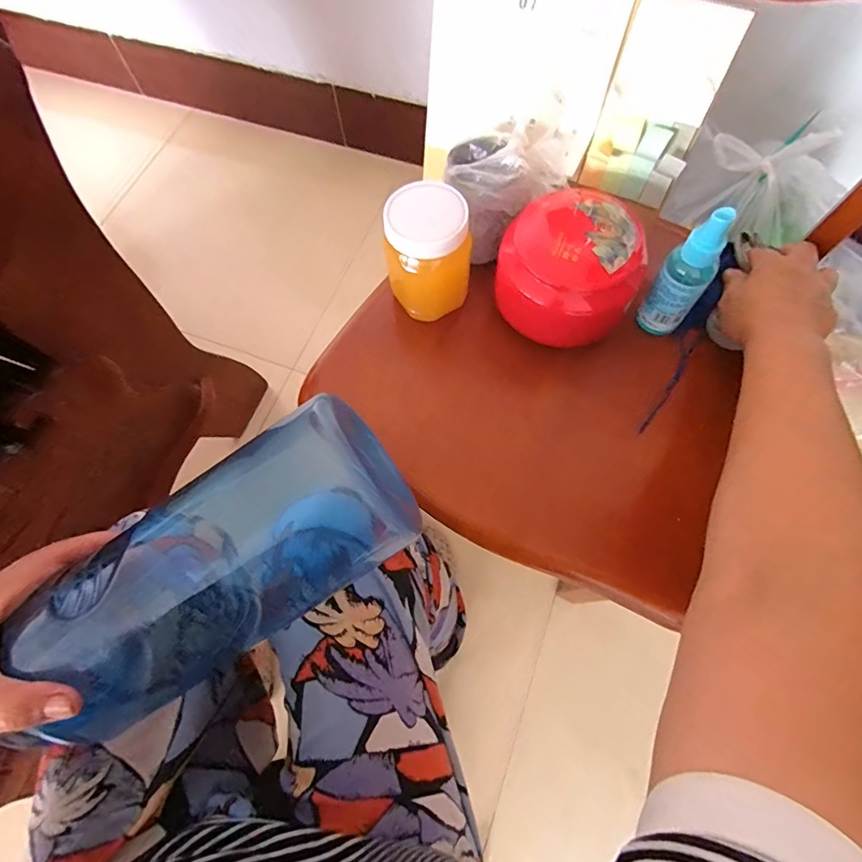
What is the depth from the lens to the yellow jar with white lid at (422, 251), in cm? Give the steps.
Edge pixels: (418, 180), (434, 321)
Physical size across the view ≈ 13.2 cm
Size in pixels = √((434 − 418)² + (321 − 180)²) = 142 px
Focal length ≈ 470 px
Distance from the camera = focal length × physical size ÷ size in pixels = 470 × 13.2 ÷ 142 = 43.7 cm
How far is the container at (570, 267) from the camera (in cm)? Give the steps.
Edge pixels: (570, 187), (570, 348)
Physical size across the view ≈ 15.1 cm
Size in pixels = 348 − 187 = 161 px
Distance from the camera = focal length × physical size ÷ size in pixels = 470 × 15.1 ÷ 161 = 44.1 cm
